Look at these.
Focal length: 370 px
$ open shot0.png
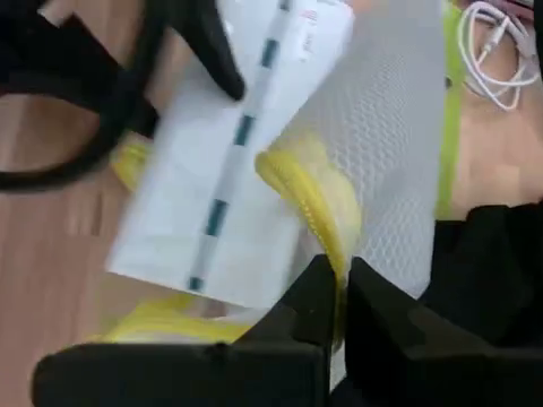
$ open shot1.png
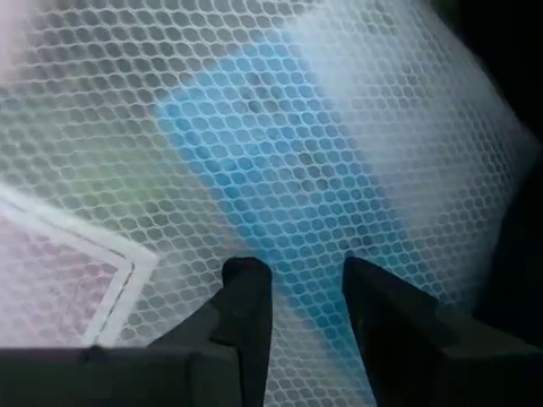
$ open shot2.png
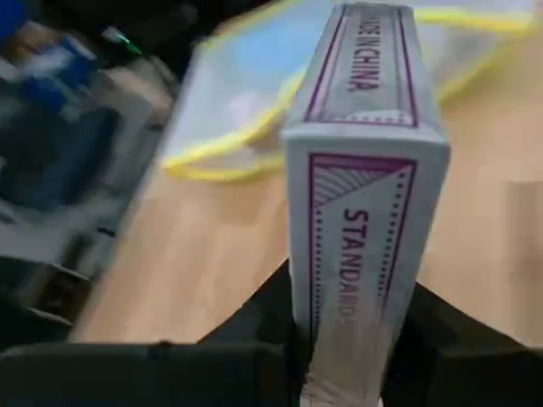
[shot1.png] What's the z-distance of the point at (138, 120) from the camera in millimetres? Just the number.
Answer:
116
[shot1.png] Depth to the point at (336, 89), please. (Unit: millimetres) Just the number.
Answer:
125
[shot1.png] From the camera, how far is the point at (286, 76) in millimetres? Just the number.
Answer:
122
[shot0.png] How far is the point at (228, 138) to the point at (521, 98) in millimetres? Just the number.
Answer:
246
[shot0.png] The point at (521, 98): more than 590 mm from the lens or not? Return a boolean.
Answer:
False
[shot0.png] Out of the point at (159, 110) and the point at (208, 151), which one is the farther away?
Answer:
point at (159, 110)
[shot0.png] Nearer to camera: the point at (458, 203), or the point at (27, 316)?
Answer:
point at (27, 316)
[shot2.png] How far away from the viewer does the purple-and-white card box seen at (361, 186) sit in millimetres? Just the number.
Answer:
47
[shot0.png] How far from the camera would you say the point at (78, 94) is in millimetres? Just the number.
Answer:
182
